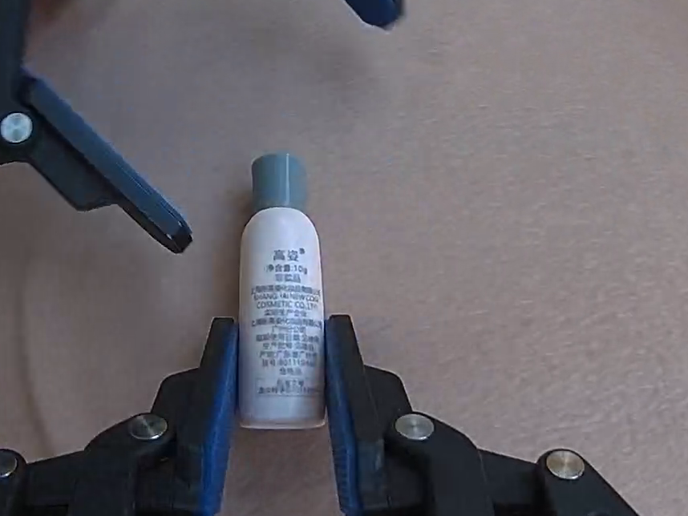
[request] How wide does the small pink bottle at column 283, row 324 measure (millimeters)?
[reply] My estimate is 20 millimeters.
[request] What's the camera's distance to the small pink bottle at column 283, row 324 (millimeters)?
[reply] About 106 millimeters from the camera.
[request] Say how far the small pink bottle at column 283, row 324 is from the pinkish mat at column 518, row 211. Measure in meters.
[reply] Best guess: 0.080 meters.
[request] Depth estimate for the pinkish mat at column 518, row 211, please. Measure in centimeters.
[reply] Close to 13.6 centimeters.
